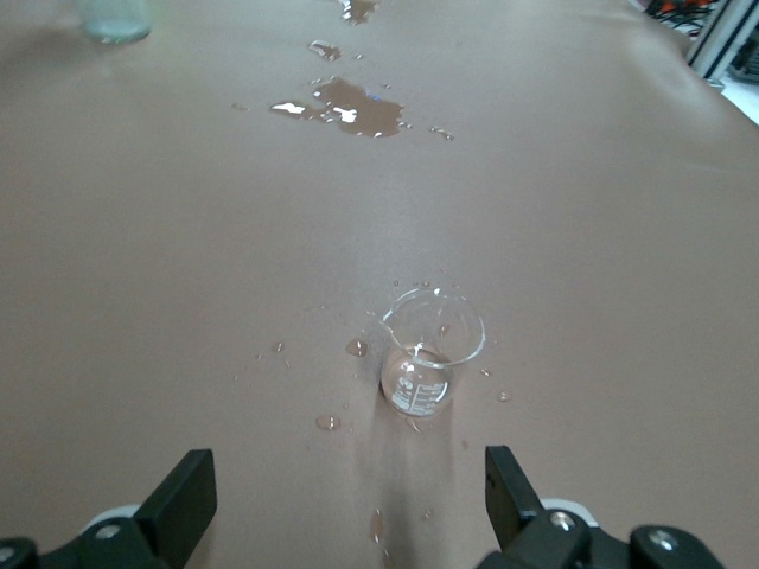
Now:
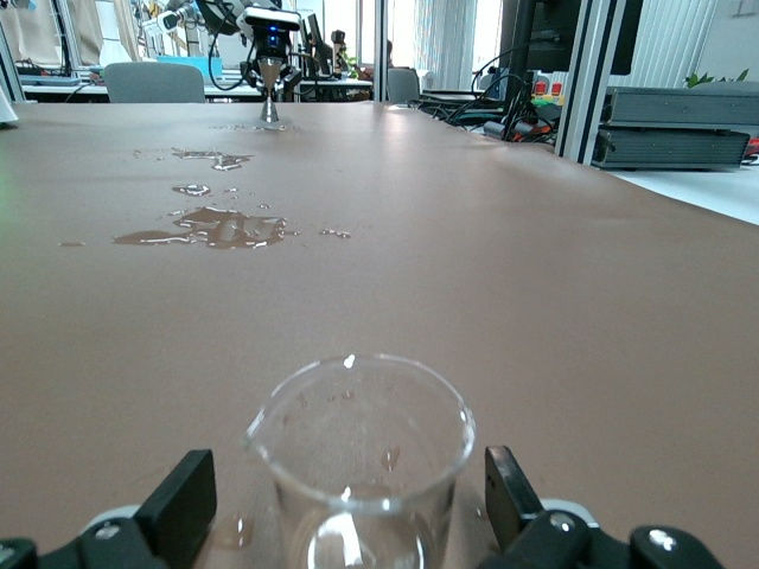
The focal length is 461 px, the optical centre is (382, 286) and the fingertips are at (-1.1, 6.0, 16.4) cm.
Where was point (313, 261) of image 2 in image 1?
[419, 162]
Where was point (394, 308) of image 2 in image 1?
[471, 223]
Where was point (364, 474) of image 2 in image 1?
[427, 337]
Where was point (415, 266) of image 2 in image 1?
[499, 184]
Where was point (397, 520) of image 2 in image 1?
[439, 370]
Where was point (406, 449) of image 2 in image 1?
[453, 327]
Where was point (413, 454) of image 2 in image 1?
[456, 333]
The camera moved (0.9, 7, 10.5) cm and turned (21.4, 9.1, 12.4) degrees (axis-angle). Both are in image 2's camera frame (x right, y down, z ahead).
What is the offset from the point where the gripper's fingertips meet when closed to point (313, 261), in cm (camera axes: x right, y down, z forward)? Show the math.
Same point in image 1: (419, 162)
Lens distortion: small
Without the rotation = (419, 162) rotated by (-21.4, -9.1, -12.4) degrees = (337, 339)
Shift in y = 339 − 261 = 78 px
Pixels from centre = 339 − 286 = 53 px
Depth = (focal length × move down − pixels from centre × move ahead) ÷ shift = (461 × 7 − 53 × 10.5) ÷ 78 = (3227 − 556.5) ÷ 78 = 2670.5 ÷ 78 = 34.2 cm
Right of the camera = (x − centre x) × depth ÷ focal length = (313 − 382) × 34.2 ÷ 461 = -5.1 cm
Down from the camera = (y − centre y) × depth ÷ focal length = (261 − 286) × 34.2 ÷ 461 = -1.9 cm
Offset = (right, down, depth) − fingertips = (-5.1, -1.9, 34.2) − (-1.1, 6.0, 16.4) = (-4.0, -7.9, 17.8) cm
Would closing now pinch that exact spot? no
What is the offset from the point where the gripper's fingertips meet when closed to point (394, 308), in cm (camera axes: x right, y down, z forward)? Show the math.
Same point in image 1: (471, 223)
Lens distortion: small
Without the rotation = (471, 223) rotated by (-21.4, -9.1, -12.4) degrees = (400, 386)
Shift in y = 386 − 308 = 78 px
Pixels from centre = 386 − 286 = 100 px
Depth = (focal length × move down − pixels from centre × move ahead) ÷ shift = (461 × 7 − 100 × 10.5) ÷ 78 = (3227 − 1050) ÷ 78 = 2177 ÷ 78 = 27.9 cm
Right of the camera = (x − centre x) × depth ÷ focal length = (394 − 382) × 27.9 ÷ 461 = 0.7 cm
Down from the camera = (y − centre y) × depth ÷ focal length = (308 − 286) × 27.9 ÷ 461 = 1.3 cm
Offset = (right, down, depth) − fingertips = (0.7, 1.3, 27.9) − (-1.1, 6.0, 16.4) = (1.8, -4.7, 11.5) cm
Would closing now pinch that exact spot? no
